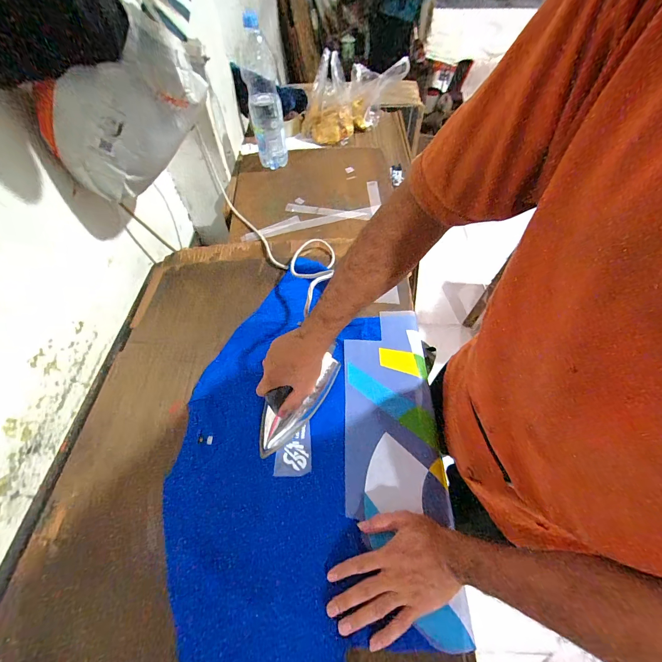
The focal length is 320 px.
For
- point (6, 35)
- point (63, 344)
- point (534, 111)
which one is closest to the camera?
point (534, 111)

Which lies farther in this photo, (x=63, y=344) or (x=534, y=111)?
(x=63, y=344)

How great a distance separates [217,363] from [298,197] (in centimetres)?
53.3

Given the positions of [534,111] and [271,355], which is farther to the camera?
[271,355]

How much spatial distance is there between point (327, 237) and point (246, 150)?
1.787 ft

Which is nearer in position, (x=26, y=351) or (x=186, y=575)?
(x=186, y=575)

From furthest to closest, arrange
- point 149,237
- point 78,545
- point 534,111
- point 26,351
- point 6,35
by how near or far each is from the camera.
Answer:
point 149,237 > point 26,351 > point 78,545 > point 6,35 > point 534,111

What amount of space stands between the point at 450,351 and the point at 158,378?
1.29 metres

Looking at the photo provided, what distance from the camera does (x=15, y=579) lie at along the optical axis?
0.44 meters

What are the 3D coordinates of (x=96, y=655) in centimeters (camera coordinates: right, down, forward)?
(-29.7, 41.1, 40.4)

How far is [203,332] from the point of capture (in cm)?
70.8

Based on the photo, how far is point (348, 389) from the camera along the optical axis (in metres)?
0.59

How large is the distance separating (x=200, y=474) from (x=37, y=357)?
1.143 feet

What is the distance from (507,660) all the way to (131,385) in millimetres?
1364

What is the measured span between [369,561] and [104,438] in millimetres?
477

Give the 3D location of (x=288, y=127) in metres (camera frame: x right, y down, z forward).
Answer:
(-0.146, -0.704, 1.101)

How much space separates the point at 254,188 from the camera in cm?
96.7

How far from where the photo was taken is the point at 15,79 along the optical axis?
0.44 m

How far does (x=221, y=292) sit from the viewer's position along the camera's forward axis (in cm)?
75.0

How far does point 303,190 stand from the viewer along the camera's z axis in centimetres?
91.4

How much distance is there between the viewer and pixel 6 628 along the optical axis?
16.08 inches

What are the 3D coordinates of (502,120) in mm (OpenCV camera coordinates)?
(132, -162, 245)

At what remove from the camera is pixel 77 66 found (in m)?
0.43
